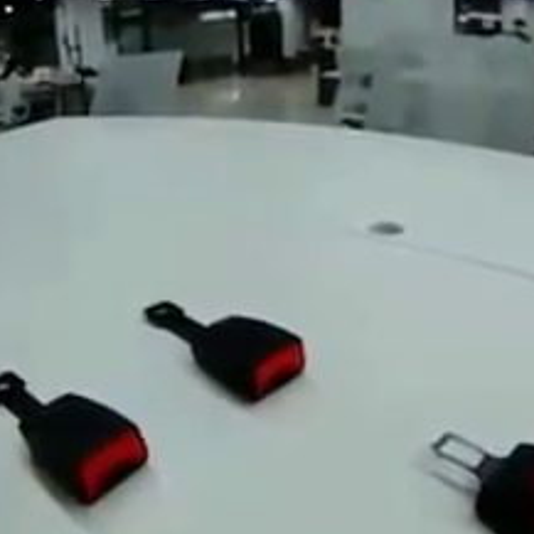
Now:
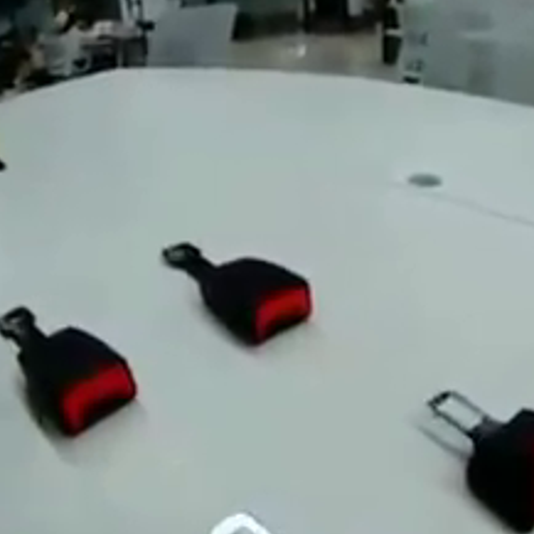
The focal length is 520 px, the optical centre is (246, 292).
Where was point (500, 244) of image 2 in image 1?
[468, 288]
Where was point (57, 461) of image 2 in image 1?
[76, 529]
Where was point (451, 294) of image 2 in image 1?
[430, 340]
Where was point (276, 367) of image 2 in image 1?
[277, 422]
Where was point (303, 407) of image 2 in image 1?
[311, 459]
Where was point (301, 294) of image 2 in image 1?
[295, 350]
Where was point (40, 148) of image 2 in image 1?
out of view
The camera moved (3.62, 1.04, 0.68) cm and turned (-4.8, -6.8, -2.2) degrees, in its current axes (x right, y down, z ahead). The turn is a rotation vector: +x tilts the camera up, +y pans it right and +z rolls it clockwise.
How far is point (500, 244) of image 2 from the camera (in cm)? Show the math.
Match in image 1: (468, 288)
Lens distortion: too large to triangulate
Depth by eye: about 41.6 cm
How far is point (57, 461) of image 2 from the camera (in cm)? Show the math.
Match in image 1: (76, 529)
Lens distortion: too large to triangulate
Depth by eye: about 25.2 cm
